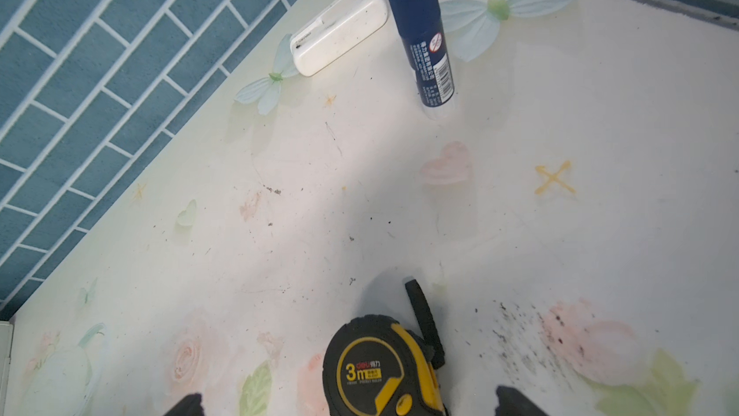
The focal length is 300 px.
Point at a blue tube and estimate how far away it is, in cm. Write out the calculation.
Pixel: (421, 38)
Edges: (402, 40), (443, 30)
Span in the image = sqrt((443 - 402)^2 + (40 - 30)^2) = 42 px
Physical span: about 2.5 cm
Distance from the camera = focal length * physical span / span in the image = 300 * 2.5 / 42 = 17.9 cm
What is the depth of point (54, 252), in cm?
49.2
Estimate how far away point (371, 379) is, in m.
0.162
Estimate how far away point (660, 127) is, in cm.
16.9
